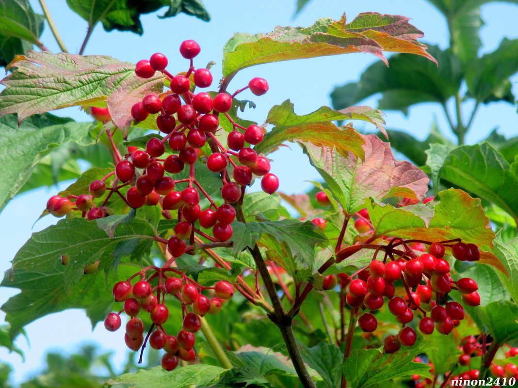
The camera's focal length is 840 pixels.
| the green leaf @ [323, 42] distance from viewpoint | 15.0 in. |
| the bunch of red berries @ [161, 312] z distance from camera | 16.1 in. |
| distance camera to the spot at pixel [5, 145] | 22.9 in. |
